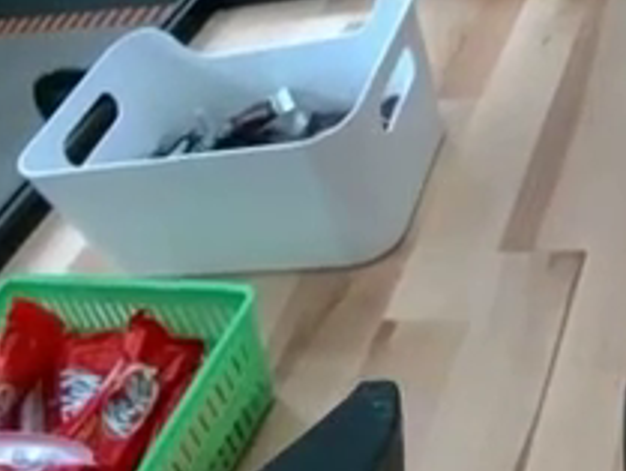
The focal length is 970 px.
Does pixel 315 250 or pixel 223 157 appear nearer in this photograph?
pixel 223 157

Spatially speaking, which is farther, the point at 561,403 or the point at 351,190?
the point at 351,190

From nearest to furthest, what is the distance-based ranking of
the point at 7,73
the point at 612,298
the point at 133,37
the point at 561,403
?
the point at 561,403, the point at 612,298, the point at 133,37, the point at 7,73

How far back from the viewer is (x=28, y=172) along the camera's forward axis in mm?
502

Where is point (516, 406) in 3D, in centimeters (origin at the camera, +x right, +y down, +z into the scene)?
(8.1, 6.7, 37.4)

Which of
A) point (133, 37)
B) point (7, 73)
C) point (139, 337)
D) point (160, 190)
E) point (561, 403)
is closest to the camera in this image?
point (561, 403)

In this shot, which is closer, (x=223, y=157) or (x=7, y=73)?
(x=223, y=157)

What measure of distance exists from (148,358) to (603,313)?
0.632ft

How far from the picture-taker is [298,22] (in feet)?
2.33

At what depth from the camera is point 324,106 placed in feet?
1.87

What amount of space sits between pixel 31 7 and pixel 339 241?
365.9 cm

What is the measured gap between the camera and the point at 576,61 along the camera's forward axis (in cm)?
54.0

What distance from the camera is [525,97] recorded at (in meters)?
0.53

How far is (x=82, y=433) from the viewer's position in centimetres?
39.5

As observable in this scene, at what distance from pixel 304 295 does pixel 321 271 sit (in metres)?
0.02

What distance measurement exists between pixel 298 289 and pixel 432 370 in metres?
0.10

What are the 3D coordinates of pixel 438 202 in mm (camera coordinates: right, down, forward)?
(65, -17, 492)

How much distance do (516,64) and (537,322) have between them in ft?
0.69

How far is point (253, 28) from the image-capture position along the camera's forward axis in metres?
0.73

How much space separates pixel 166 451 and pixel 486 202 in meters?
0.21

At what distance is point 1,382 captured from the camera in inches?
16.66

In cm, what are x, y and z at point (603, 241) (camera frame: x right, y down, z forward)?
(13.0, 0.3, 42.3)

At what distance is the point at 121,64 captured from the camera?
58.3 centimetres
